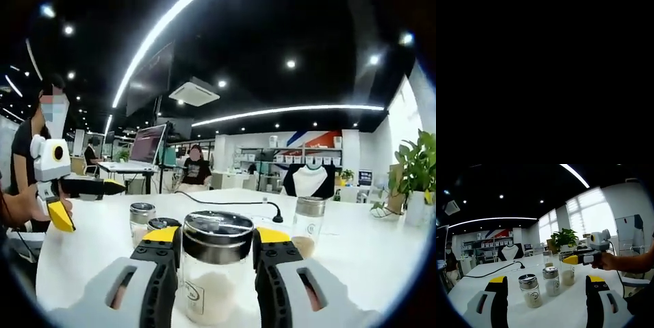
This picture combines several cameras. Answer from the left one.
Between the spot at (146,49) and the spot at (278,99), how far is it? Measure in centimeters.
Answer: 347.0 centimeters.
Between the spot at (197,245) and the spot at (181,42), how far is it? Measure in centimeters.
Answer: 285.9 centimeters.
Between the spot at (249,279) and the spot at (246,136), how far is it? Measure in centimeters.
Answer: 592.0 centimeters.
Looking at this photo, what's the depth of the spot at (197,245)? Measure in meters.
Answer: 0.084 meters.
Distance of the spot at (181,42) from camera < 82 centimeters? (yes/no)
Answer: No.
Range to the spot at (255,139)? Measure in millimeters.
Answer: 5654 millimeters.
